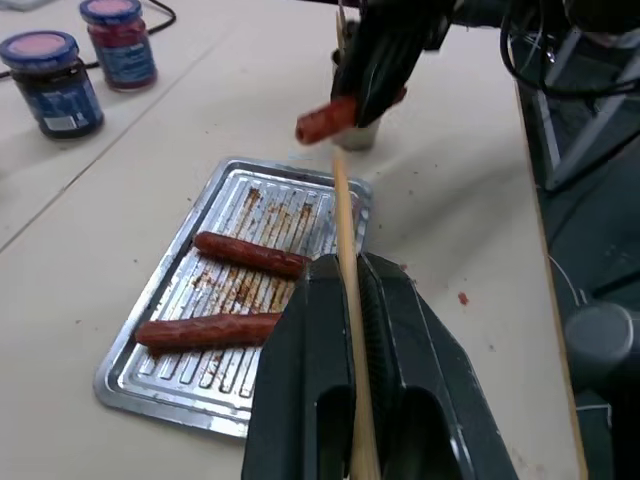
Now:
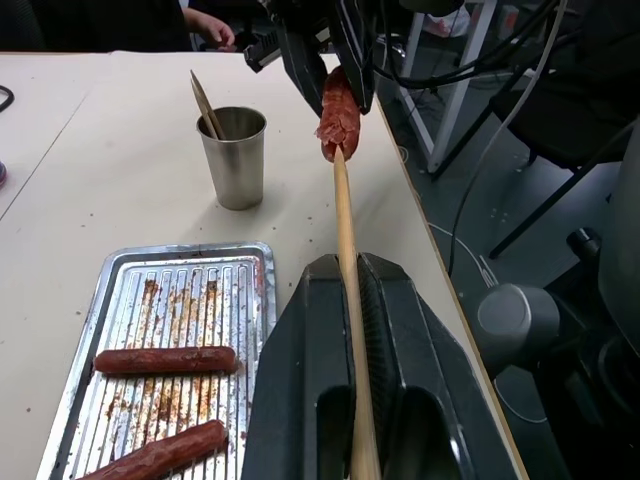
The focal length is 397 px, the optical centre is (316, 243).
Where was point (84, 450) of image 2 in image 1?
[171, 304]
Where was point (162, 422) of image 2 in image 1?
[237, 304]
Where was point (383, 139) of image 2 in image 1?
[511, 119]
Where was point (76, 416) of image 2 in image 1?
[170, 277]
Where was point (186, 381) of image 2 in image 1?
[265, 278]
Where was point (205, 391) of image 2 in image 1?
[280, 291]
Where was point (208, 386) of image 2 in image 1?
[283, 288]
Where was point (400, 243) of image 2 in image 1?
[503, 219]
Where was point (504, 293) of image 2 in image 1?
[606, 313]
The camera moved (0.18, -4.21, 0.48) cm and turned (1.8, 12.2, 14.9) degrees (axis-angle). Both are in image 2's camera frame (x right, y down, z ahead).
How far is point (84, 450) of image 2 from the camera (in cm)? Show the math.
In image 1: (171, 304)
Lens distortion: small
Corrected for the turn = (171, 304) rotated by (-1.8, -12.2, -14.9) degrees = (91, 375)
Parallax in y = 375 − 450 = -75 px
Pixels from centre = 375 − 243 = 132 px
Depth = (focal length × move down − pixels from centre × move ahead) ÷ parallax = (397 × (-4.21) − 132 × 0.48) ÷ (-75) = (-1671.37 − 63.36) ÷ (-75) = -1734.73 ÷ (-75) = 23.1 cm
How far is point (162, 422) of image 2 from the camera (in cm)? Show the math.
In image 1: (237, 304)
Lens distortion: small
Corrected for the turn = (237, 304) rotated by (-1.8, -12.2, -14.9) degrees = (166, 352)
Parallax in y = 352 − 422 = -70 px
Pixels from centre = 352 − 243 = 109 px
Depth = (focal length × move down − pixels from centre × move ahead) ÷ parallax = (397 × (-4.21) − 109 × 0.48) ÷ (-70) = (-1671.37 − 52.32) ÷ (-70) = -1723.69 ÷ (-70) = 24.6 cm
